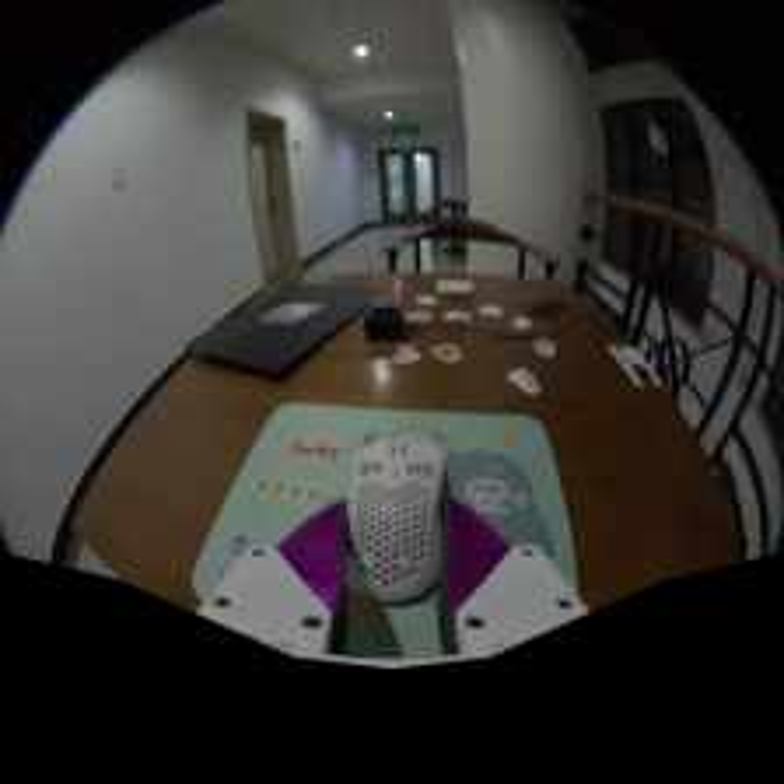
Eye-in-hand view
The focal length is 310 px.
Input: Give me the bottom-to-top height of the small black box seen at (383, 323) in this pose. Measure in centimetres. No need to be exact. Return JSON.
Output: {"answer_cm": 3}
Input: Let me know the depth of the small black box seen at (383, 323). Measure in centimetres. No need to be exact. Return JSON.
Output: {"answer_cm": 40}
